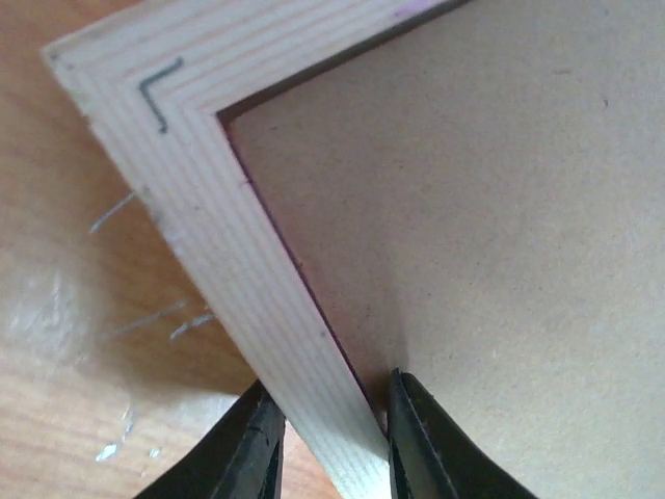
Query: How much further from the lens than the surface at (105,98) is the surface at (151,411)? I need it in centimetres. Answer in JSON.
Result: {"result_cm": 3.0}
Query: How do the surface at (474,435) and the surface at (137,63) compare, which is closer to the camera? Answer in JSON.
Result: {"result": "surface at (137,63)"}
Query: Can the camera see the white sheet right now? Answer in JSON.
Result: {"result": false}
Query: The bent metal staple is how far from the camera? I need it in centimetres. Answer in JSON.
Result: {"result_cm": 6.2}
